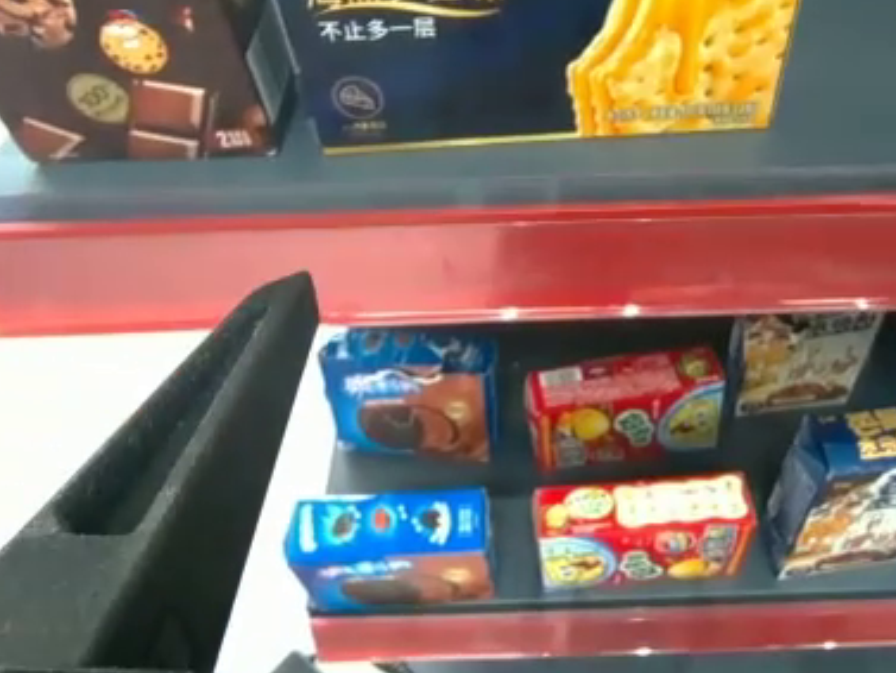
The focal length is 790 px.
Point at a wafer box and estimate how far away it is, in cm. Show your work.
Pixel: (495, 24)
Endpoints: (293, 32), (790, 32)
Apparent size = 790 − 293 = 497 px
Physical size ≈ 14.0 cm
Depth = focal length × physical size / apparent size = 790 × 14.0 / 497 = 22.3 cm
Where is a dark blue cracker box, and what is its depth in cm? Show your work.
Pixel: (390, 548)
Endpoints: (286, 556), (490, 546)
Apparent size = √((490 − 286)² + (556 − 546)²) = 204 px
Physical size ≈ 13.0 cm
Depth = focal length × physical size / apparent size = 790 × 13.0 / 204 = 50.3 cm
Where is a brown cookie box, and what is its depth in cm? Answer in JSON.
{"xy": [98, 10], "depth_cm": 21.0}
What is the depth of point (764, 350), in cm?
56.5
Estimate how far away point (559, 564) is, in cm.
52.7
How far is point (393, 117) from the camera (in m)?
0.239
